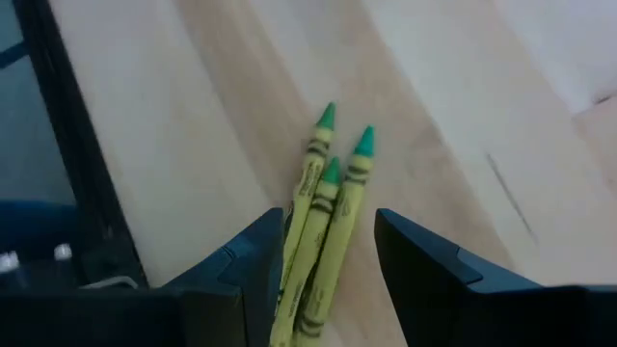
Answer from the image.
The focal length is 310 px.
[INFO] distance camera to the point at column 394, row 69: 12.9 cm.
[INFO] distance camera to the point at column 93, row 105: 14.8 cm.
[INFO] distance camera to the point at column 541, row 213: 11.4 cm.
[INFO] distance camera to the point at column 435, row 102: 12.5 cm.
[INFO] distance camera to the point at column 216, row 216: 13.2 cm.
[INFO] distance camera to the point at column 88, row 141: 14.2 cm.
[INFO] the point at column 505, row 301 depth from viewpoint: 5.0 cm.
[INFO] measured distance the point at column 88, row 141 to the point at column 394, row 69: 13.9 cm.
